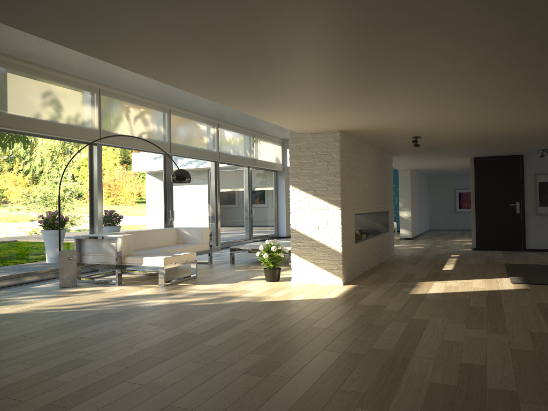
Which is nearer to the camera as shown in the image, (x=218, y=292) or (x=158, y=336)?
(x=158, y=336)

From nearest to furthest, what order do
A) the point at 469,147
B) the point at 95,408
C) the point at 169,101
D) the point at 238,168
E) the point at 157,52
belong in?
the point at 95,408
the point at 157,52
the point at 469,147
the point at 169,101
the point at 238,168

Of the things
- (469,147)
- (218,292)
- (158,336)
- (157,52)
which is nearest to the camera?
(157,52)

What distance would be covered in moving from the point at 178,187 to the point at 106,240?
3339 millimetres

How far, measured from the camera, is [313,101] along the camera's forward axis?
14.0ft

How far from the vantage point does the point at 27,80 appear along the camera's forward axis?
21.3 ft

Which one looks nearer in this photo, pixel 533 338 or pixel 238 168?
pixel 533 338

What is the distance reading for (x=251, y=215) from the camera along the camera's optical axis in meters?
12.9

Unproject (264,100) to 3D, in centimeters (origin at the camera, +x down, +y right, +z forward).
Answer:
(-88, -9, 423)

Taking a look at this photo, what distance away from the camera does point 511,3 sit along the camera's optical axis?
7.35ft

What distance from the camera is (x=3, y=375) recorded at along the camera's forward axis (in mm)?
2936

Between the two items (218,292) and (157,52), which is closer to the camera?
(157,52)

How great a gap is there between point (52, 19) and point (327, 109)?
2.85m

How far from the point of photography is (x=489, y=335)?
3.62 metres

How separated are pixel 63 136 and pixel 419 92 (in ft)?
17.2

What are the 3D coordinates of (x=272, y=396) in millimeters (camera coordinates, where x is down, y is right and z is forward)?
(1052, -7, 2530)

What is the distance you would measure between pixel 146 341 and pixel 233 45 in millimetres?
2288

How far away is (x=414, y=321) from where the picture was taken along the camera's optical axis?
13.3ft

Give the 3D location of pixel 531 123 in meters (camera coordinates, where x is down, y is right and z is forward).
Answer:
(-0.92, 3.13, 5.76)

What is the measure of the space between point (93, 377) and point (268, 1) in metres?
2.36

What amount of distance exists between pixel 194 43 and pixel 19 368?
2335 mm

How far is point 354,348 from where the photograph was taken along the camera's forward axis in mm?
3360

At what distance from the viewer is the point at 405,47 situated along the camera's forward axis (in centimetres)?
285
